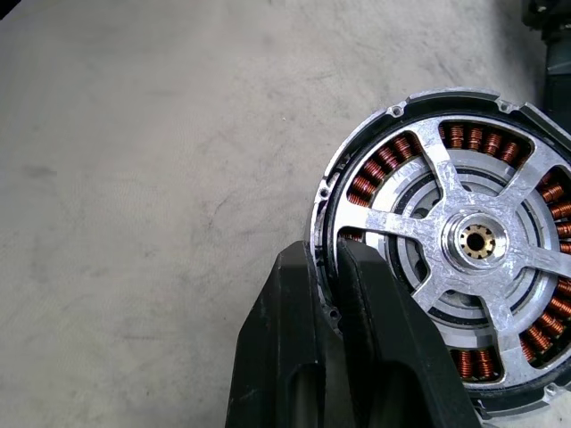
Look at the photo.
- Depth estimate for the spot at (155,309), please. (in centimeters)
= 10.1
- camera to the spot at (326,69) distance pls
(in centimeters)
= 13.8
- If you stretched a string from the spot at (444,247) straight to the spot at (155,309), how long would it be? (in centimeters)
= 8.2
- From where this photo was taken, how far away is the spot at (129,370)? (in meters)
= 0.096
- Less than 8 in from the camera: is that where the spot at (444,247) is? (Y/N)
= Y
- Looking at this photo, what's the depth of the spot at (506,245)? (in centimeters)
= 9.4
